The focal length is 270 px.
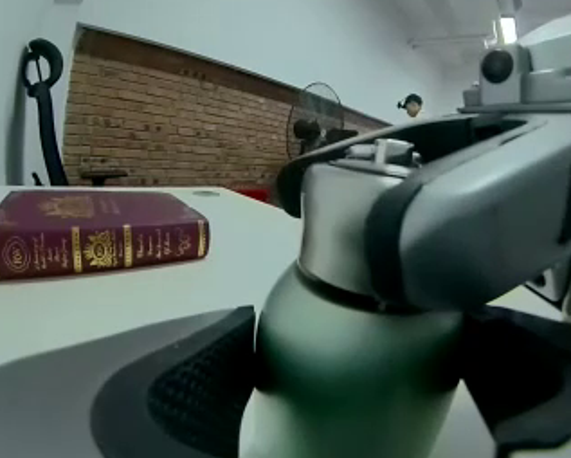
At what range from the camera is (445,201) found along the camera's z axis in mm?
57

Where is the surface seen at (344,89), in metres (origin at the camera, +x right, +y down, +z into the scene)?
(0.602, -1.531, 2.683)

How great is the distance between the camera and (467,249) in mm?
58

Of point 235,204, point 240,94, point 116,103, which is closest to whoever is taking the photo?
point 235,204

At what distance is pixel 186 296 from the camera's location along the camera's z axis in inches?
9.96

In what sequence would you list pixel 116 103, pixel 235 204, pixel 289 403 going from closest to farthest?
pixel 289 403 < pixel 235 204 < pixel 116 103

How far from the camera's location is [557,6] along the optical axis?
1.629m

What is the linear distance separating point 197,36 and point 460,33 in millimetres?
4154

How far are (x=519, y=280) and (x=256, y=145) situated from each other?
8.054 feet

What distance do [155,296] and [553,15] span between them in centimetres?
501.0

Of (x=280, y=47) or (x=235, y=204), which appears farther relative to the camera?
(x=280, y=47)

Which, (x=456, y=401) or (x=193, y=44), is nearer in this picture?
(x=456, y=401)

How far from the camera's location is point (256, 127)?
2.305 meters

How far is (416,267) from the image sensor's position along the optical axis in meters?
0.061

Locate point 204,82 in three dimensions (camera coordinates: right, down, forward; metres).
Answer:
(-0.651, -1.054, 1.883)

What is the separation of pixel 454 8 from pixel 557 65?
358.3 cm

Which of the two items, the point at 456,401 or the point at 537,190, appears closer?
the point at 537,190

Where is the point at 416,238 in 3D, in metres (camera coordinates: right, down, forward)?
(0.031, 0.003, 0.060)

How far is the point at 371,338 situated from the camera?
81 mm

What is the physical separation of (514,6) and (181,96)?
3453mm

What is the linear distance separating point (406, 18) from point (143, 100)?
3.799 m

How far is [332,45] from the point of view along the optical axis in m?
2.357

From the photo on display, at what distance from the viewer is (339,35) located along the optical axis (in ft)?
7.773
